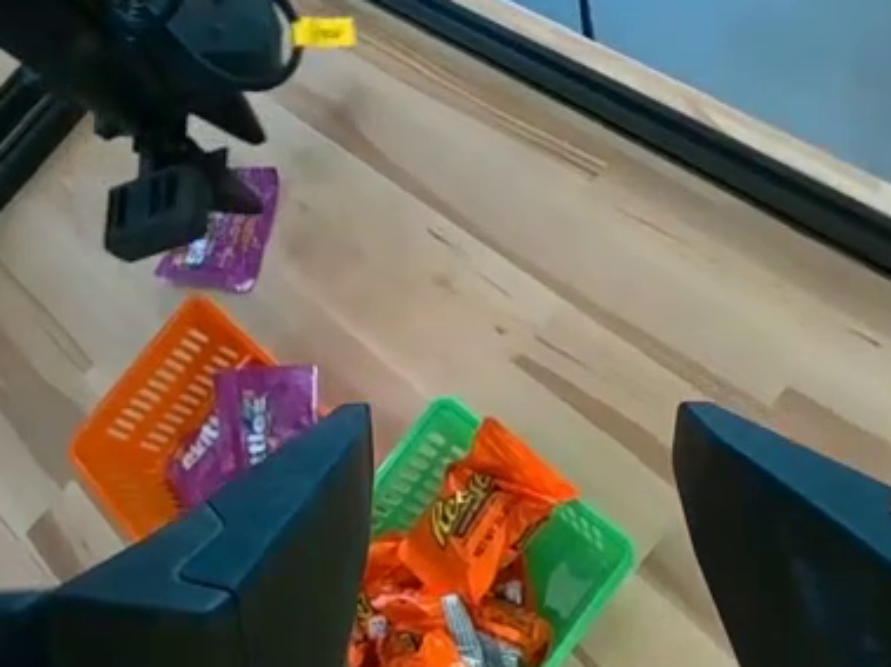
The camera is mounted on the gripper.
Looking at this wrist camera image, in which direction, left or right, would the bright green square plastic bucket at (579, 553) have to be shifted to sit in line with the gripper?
Left.
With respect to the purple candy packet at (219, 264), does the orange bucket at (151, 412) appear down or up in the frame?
Down.
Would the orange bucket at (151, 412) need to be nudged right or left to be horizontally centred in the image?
Right.
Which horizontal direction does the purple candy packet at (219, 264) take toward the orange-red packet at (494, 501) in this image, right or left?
Right.
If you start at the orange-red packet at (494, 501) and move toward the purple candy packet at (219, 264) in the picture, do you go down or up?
Up.
